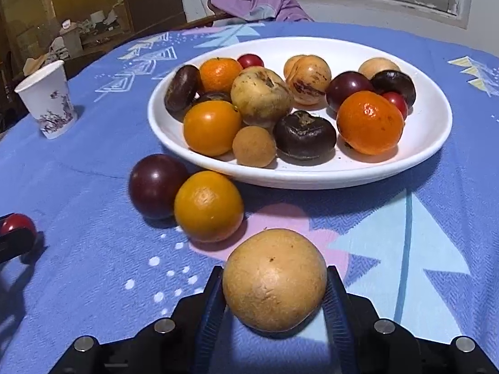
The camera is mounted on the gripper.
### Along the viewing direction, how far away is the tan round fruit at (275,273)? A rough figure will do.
10 cm from the camera.

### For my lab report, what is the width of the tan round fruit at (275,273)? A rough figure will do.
Something like 4 cm.

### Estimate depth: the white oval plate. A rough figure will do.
About 19 cm.

